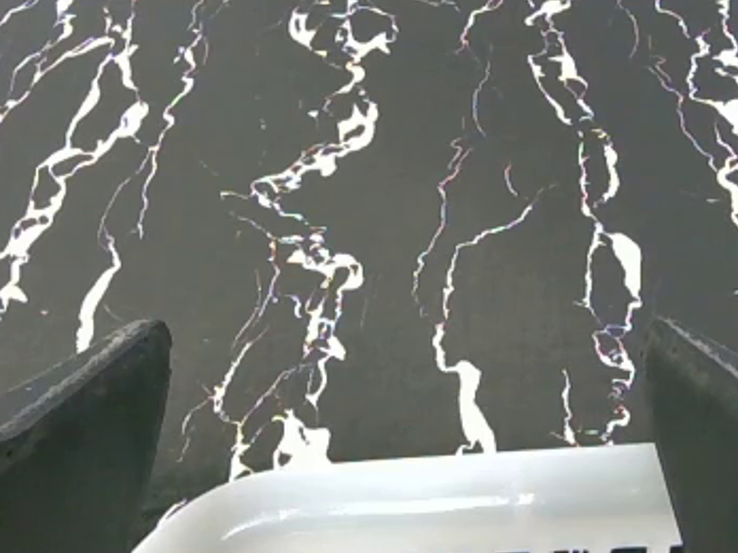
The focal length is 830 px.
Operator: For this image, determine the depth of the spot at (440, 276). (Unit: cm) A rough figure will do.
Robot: 30
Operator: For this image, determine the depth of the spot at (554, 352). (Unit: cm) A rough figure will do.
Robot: 27
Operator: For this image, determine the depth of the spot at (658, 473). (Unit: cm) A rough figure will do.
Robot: 14
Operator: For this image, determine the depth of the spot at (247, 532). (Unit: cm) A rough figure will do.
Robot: 15
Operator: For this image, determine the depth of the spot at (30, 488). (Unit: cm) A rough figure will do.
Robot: 10
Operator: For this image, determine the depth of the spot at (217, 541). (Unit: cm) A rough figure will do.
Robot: 15
